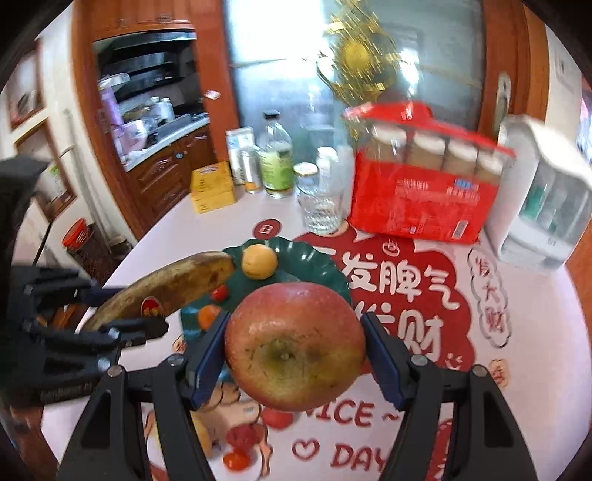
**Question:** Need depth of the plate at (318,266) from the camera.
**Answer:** 34.2 centimeters.

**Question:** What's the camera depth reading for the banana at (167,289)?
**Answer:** 13.7 centimeters.

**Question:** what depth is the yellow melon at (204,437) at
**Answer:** 19.0 centimeters.

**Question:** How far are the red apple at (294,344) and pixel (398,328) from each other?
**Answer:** 25.3 centimeters.

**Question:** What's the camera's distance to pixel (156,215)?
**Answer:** 122.2 centimeters.

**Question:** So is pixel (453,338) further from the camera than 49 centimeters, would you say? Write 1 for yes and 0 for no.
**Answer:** 0

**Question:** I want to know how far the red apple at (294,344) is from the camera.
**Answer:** 8.3 centimeters.

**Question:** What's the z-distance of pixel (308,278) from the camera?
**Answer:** 34.1 centimeters.

